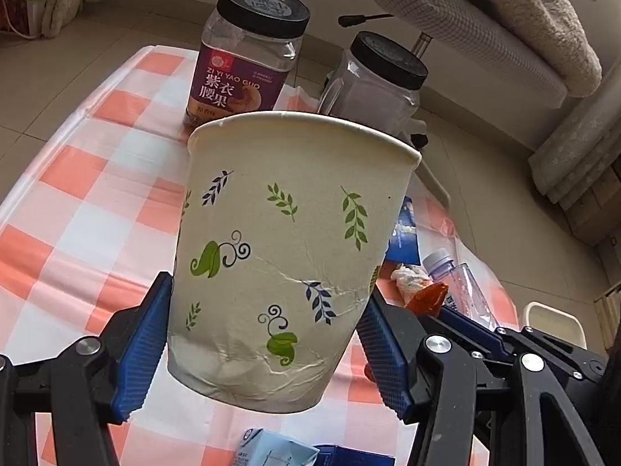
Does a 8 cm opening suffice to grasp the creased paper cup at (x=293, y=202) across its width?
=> yes
